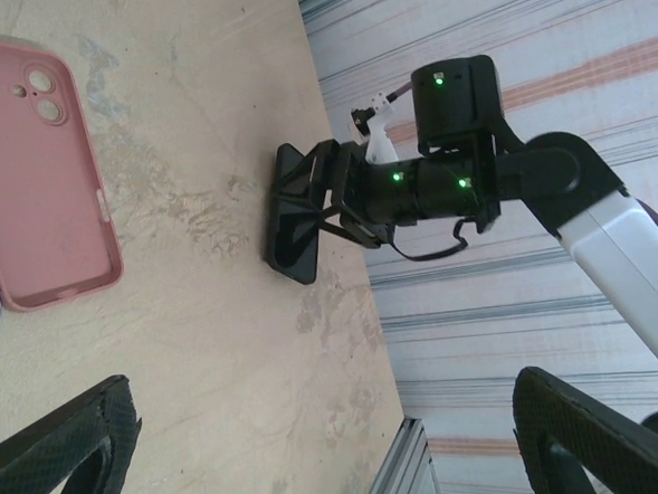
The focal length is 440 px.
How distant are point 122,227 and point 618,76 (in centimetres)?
59.3

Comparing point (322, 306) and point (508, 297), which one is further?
point (508, 297)

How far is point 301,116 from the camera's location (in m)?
0.56

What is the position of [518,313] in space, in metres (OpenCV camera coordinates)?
(0.282, 0.098, 0.654)

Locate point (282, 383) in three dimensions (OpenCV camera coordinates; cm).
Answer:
(-4.6, 13.4, 42.7)

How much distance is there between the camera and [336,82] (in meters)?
0.69

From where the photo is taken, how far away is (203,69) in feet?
1.32

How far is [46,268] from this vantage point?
0.809 ft

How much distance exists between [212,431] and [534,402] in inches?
12.02

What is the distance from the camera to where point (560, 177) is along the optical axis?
0.32 metres

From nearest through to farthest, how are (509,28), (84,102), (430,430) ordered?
(84,102) < (509,28) < (430,430)

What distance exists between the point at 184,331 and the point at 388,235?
21.8cm

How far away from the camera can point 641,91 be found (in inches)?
21.13

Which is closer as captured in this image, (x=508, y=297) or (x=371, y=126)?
(x=371, y=126)

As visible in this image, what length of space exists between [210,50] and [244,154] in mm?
105

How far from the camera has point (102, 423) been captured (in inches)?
3.24

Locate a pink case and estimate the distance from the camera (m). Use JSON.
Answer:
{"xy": [36, 177], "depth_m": 0.250}

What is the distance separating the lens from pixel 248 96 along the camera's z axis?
46.3cm
